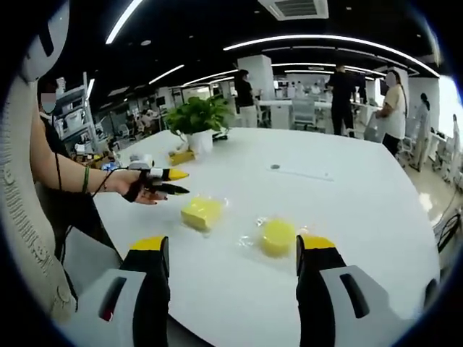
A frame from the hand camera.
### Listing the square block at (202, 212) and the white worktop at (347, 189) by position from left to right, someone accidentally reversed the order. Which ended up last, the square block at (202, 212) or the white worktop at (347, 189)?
The square block

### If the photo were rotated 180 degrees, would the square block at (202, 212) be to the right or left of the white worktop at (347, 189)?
Right

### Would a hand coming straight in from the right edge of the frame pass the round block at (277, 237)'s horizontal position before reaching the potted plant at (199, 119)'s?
Yes

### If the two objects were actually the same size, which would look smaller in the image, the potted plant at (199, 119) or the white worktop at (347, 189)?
The potted plant

